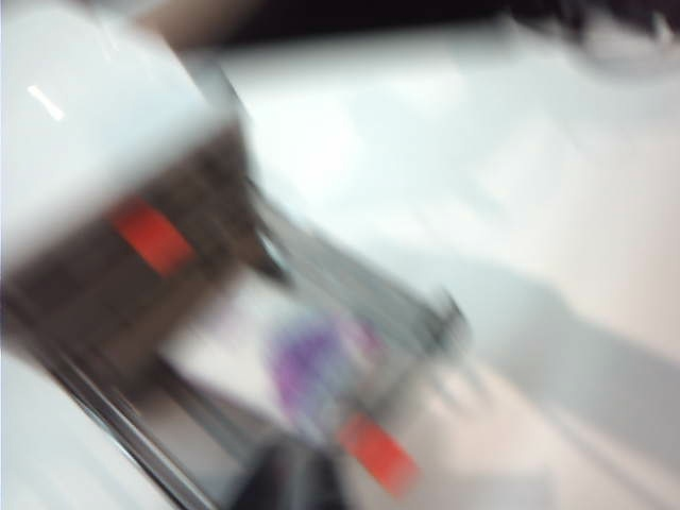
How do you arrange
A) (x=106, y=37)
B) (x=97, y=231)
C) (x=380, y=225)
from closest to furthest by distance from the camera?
(x=97, y=231) < (x=106, y=37) < (x=380, y=225)

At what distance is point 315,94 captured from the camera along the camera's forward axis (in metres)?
0.45

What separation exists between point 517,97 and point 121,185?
366 millimetres

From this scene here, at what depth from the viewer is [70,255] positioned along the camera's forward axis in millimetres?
183

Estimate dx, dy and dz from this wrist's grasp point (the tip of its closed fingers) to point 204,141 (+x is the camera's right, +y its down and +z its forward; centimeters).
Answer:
(-4.9, -8.4, 10.0)

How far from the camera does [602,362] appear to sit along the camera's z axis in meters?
0.29

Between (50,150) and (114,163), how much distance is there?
0.096 ft

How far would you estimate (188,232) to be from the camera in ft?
0.74

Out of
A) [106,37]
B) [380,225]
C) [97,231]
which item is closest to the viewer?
[97,231]

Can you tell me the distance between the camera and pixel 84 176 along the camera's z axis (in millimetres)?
175

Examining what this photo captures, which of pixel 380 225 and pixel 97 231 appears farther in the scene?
pixel 380 225

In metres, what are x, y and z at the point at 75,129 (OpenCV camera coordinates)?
(-0.109, -0.051, 0.193)

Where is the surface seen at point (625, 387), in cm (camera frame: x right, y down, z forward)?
(15.9, 7.5, 27.9)

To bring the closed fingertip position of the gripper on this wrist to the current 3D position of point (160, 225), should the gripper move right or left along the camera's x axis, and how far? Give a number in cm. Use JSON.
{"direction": "left", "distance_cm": 6.8}

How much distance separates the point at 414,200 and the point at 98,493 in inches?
10.72

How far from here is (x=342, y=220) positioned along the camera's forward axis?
359 millimetres

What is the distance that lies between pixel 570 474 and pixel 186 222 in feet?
0.76

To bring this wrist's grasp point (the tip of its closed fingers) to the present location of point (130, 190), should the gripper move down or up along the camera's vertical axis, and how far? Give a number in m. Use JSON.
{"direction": "up", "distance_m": 0.063}

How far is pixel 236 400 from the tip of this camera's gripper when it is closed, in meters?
0.20

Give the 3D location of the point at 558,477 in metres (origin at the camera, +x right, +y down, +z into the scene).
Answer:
(0.109, 0.116, 0.253)

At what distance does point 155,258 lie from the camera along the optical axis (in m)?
0.20

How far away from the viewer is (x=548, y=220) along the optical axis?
0.35 m

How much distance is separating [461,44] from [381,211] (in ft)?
0.77

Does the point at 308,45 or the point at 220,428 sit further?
the point at 308,45

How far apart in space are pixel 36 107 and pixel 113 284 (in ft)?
0.26

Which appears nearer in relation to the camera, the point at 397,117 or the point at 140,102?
the point at 140,102

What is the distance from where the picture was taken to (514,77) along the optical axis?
1.476 ft
